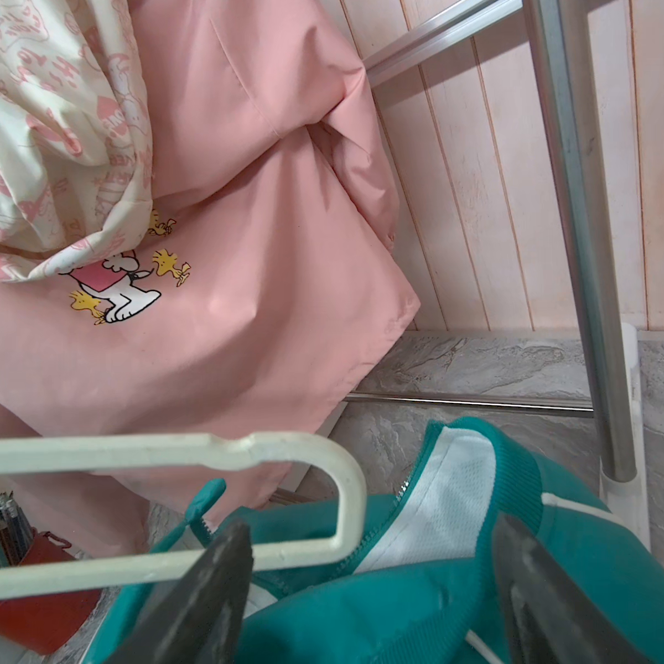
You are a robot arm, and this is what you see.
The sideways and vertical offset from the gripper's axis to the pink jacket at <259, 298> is 114 mm to the left and 47 mm down.
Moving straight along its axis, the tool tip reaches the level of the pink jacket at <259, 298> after 265 mm.
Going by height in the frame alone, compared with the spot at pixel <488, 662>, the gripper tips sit higher.
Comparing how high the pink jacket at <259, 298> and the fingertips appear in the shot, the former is higher.
